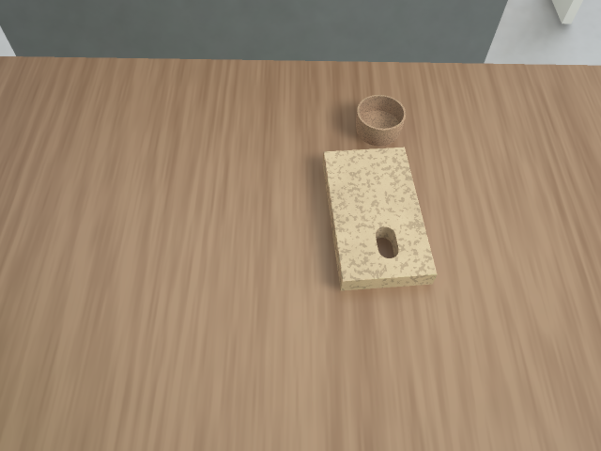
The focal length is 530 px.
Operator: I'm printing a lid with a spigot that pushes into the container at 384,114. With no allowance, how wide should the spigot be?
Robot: 0.041 metres
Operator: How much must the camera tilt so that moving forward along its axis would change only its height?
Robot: 33 deg
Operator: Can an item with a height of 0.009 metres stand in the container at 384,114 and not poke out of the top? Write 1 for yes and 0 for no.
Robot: 1
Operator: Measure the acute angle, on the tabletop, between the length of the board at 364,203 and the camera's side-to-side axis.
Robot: 85 deg
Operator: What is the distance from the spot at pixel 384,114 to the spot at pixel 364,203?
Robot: 0.116 metres
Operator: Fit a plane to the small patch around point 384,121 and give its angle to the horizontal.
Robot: 0 deg
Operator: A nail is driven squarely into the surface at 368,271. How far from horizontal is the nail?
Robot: 90 deg
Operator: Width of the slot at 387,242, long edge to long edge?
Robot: 0.016 metres
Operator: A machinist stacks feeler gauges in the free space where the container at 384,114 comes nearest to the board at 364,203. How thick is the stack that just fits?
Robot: 0.015 metres
